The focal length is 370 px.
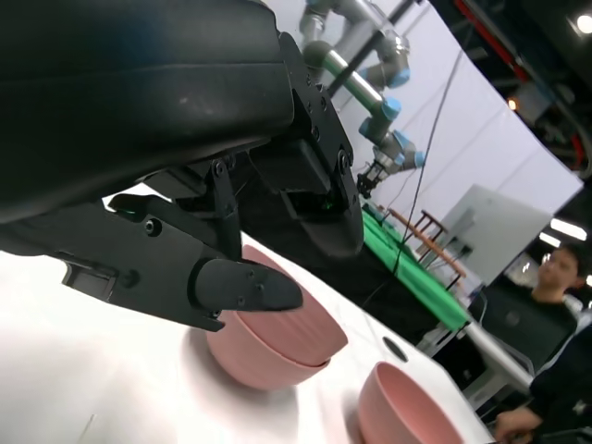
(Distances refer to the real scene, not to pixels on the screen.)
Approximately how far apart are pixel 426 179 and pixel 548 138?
1354 millimetres

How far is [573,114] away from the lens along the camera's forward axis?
2.903m

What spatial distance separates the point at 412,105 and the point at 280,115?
2717 millimetres

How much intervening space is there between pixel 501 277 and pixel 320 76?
1.469 meters

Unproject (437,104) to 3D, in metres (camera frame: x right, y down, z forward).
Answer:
(0.964, -0.831, 2.570)

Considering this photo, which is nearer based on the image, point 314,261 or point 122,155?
point 122,155

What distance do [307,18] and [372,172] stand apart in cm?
165.7

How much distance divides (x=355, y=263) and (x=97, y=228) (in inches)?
40.58

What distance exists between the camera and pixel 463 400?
0.717 metres

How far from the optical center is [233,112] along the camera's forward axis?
0.248 ft

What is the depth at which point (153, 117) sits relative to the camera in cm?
6.2

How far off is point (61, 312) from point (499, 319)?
5.544ft

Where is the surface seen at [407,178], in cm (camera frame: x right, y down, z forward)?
(66.2, -26.8, 228.2)

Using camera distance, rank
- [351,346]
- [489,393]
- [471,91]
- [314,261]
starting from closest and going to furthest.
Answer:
1. [351,346]
2. [314,261]
3. [489,393]
4. [471,91]

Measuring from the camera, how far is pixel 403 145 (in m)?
2.007

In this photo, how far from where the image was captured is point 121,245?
8.7 cm

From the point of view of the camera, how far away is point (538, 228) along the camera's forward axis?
153.6cm

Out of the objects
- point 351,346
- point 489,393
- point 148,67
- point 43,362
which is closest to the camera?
point 148,67

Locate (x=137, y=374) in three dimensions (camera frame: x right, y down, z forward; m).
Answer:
(-0.106, 0.098, 0.235)

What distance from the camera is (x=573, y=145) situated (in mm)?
3050

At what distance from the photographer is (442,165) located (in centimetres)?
263.0

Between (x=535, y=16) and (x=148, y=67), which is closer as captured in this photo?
(x=148, y=67)

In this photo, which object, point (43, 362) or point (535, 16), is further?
point (535, 16)
